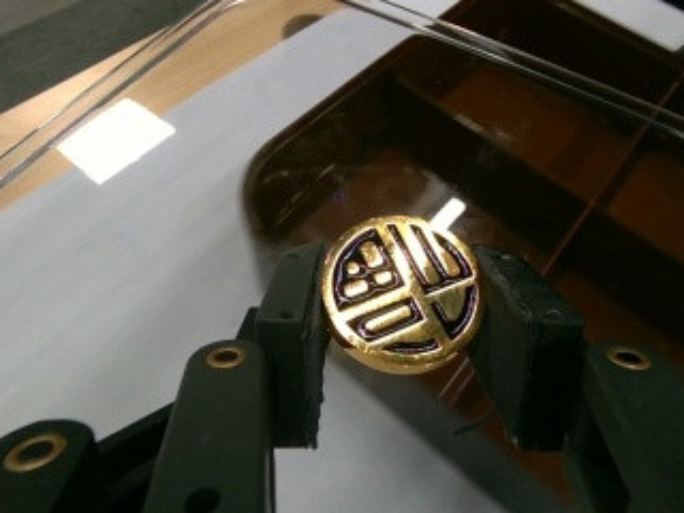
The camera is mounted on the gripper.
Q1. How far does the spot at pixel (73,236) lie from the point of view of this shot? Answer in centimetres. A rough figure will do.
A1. It's about 25 centimetres away.

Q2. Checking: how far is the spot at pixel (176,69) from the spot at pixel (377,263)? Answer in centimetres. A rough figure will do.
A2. Estimated: 30 centimetres.

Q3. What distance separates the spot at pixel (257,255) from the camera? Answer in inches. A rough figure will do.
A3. It's 8 inches away.

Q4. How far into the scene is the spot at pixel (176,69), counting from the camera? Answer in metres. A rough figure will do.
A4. It's 0.33 metres away.

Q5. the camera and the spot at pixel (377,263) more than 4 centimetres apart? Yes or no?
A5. yes

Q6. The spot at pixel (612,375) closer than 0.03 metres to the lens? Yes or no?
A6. no

